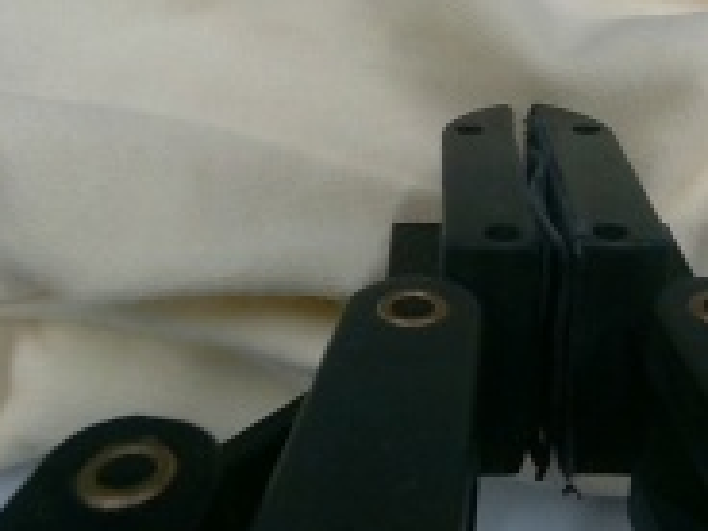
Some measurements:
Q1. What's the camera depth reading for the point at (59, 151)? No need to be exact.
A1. Its depth is about 98 millimetres.

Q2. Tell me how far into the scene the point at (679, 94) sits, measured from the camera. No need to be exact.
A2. It's 88 millimetres away.

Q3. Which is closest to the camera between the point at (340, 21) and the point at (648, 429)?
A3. The point at (648, 429) is closer.

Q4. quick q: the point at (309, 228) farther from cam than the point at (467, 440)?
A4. yes

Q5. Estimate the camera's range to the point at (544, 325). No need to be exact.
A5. Depth: 82 millimetres.

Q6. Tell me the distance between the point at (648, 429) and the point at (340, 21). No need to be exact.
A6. Straight line: 63 millimetres.

